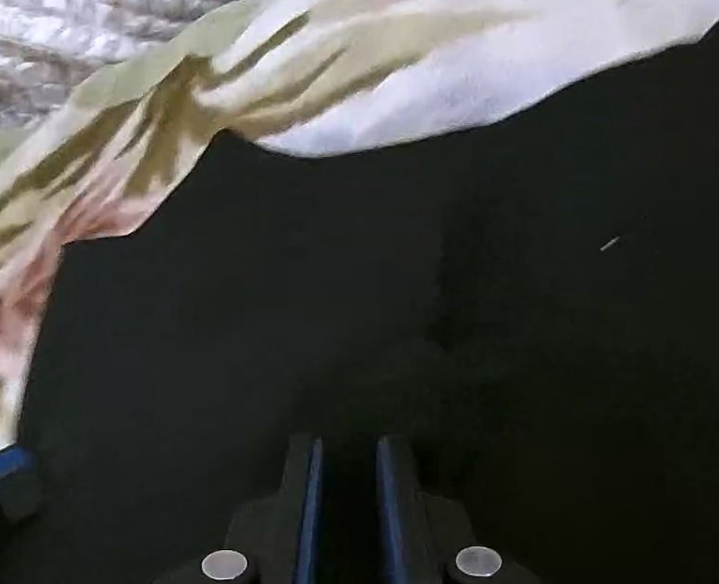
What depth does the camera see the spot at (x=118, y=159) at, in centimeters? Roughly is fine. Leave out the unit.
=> 37
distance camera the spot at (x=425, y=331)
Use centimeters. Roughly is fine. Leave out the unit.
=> 14
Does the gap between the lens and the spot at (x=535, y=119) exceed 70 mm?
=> yes
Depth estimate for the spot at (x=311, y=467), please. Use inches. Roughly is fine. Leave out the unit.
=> 4
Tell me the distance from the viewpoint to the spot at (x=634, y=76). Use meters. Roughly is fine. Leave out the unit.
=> 0.13
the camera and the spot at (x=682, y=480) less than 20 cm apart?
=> yes
